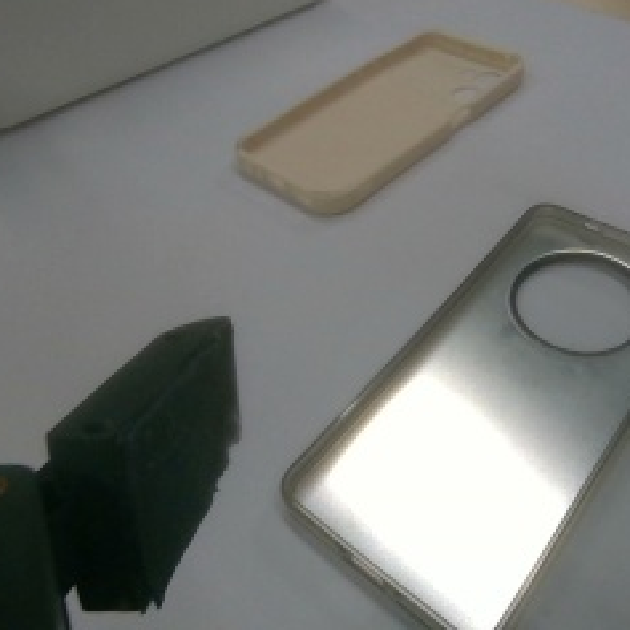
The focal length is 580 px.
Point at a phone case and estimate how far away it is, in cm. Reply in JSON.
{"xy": [437, 485], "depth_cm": 18.6}
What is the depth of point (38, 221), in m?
0.29
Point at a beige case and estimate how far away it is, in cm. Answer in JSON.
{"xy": [328, 152], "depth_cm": 30.9}
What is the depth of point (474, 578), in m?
0.17
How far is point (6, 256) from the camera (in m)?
0.27
